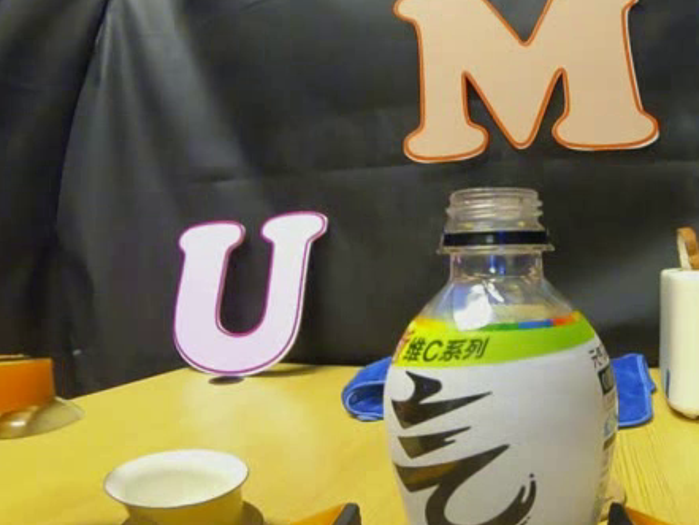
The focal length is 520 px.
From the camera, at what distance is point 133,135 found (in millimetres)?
927

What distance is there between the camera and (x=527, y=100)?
2.119 ft

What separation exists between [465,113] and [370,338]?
0.410 m

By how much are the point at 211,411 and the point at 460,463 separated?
537 mm

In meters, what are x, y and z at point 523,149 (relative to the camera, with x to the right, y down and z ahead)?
(0.235, -0.182, 0.652)

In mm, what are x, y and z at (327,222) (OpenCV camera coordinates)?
(-37, -70, 789)

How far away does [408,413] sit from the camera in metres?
0.109

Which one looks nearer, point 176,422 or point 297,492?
point 297,492

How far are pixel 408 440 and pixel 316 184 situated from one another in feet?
2.343

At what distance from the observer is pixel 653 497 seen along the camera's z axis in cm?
24.0

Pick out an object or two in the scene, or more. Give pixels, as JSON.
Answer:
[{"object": "uncapped water bottle", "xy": [503, 457]}, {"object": "uncovered teacup", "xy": [176, 492]}, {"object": "lid", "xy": [27, 421]}]

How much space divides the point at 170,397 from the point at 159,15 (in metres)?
0.862

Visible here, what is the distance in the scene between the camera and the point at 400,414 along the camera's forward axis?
0.111m

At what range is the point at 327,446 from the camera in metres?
0.424

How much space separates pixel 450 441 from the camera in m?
0.100

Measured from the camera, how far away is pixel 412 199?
0.725 m

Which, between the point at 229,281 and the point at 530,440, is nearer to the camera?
the point at 530,440

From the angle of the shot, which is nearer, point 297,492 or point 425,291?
point 297,492
